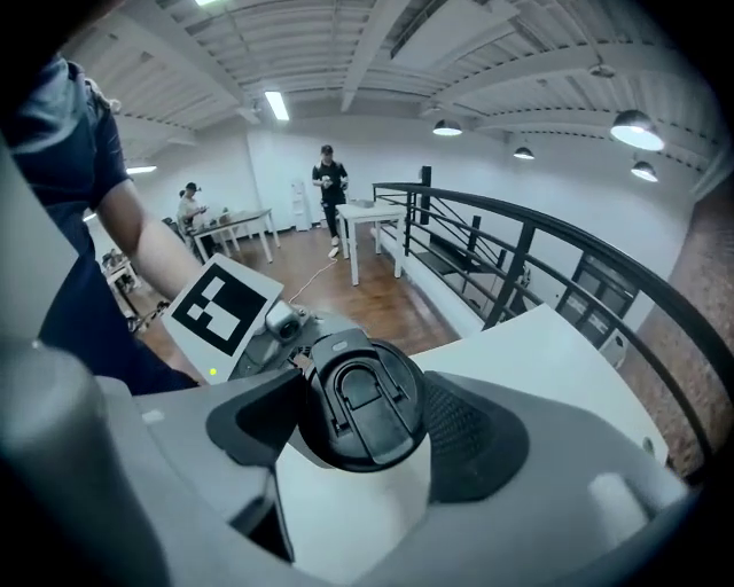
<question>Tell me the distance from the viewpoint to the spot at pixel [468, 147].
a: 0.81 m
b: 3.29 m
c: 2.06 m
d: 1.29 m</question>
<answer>b</answer>
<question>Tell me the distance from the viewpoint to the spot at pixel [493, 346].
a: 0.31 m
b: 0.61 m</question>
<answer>a</answer>
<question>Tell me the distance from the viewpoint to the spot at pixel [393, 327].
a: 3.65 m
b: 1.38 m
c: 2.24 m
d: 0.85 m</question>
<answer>b</answer>
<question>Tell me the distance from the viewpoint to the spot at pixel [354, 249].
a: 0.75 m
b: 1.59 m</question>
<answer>b</answer>
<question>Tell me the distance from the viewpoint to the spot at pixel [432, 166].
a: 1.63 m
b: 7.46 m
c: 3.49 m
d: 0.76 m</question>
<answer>c</answer>
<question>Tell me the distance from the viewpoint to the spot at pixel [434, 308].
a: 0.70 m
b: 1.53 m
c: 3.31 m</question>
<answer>b</answer>
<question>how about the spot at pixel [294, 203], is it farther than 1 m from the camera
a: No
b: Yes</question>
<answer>b</answer>
